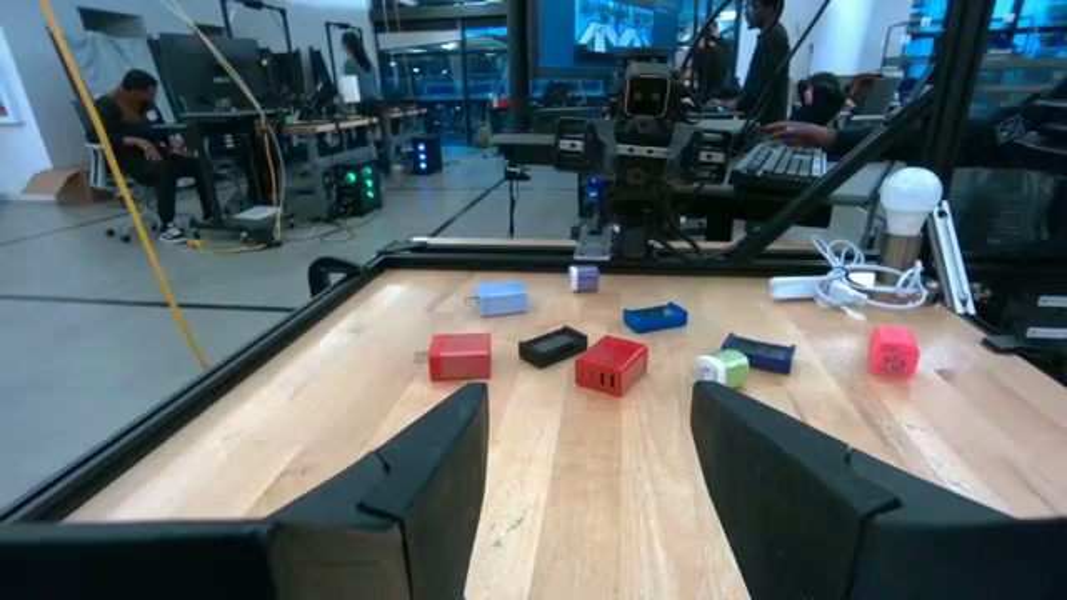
**Question:** is a 1.3 in opening between the fingers wide enough for the red block seen at <612, 364>?
**Answer:** No.

**Question:** Is the pink-red plug block seen at <894, 347> on the right-hand or left-hand side of the pale blue block seen at <502, 294> in this picture?
**Answer:** Right.

**Question:** In the picture, is the red block seen at <612, 364> further left or further right than the pink-red plug block seen at <894, 347>?
**Answer:** Left.

